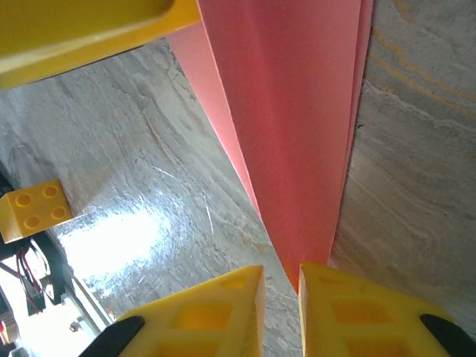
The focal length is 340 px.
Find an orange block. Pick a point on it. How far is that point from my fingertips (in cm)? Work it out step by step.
Where the fingertips would meet: pixel (282, 279), depth ≈ 9.3 cm
Orange block: pixel (34, 207), depth ≈ 23.1 cm
Ahead = object depth - fingertip depth = 23.1 - 9.3 = 13.8 cm
Right of the fingertips ≈ -16.9 cm
Down from the fingertips ≈ 0.3 cm
Straight-line distance = √(ahead² + right² + down²) = √(13.8² + (-16.9)² + 0.3²) = 21.8 cm
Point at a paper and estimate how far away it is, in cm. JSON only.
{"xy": [295, 72], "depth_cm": 8.7}
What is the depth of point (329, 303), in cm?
6.9
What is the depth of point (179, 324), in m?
0.07
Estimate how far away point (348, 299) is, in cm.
7.1
